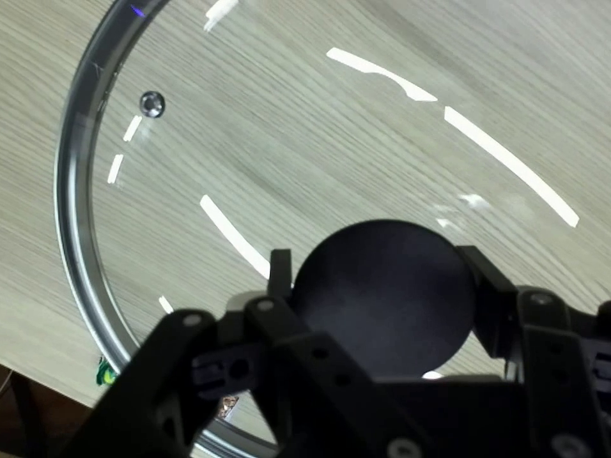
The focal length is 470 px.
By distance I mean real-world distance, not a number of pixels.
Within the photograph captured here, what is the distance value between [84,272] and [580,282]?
367 millimetres

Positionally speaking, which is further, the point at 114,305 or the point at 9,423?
the point at 9,423

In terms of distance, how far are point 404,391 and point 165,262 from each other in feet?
1.077

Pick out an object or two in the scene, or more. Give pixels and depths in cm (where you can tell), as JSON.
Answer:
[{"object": "glass lid", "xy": [348, 161]}, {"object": "green packet", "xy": [105, 374]}, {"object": "lid knob", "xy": [392, 299], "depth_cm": 14.1}]

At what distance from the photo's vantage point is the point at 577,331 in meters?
0.122

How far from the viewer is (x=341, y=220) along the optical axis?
0.369 meters

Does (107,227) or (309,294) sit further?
(107,227)

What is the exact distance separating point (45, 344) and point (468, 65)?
0.439 m

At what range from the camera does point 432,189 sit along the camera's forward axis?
1.158ft

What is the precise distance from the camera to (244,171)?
35.2 centimetres

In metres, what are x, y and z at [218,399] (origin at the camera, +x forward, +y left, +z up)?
(0.120, 0.022, -0.044)

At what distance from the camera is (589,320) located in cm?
12.7

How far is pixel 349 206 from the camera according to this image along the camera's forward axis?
363mm

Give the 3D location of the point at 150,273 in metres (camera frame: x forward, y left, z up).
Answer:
(0.400, 0.134, -0.038)

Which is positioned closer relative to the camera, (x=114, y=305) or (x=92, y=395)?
(x=114, y=305)

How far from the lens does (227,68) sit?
0.318 m

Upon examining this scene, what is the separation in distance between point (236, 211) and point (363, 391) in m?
0.293

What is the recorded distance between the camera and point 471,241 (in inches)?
14.67
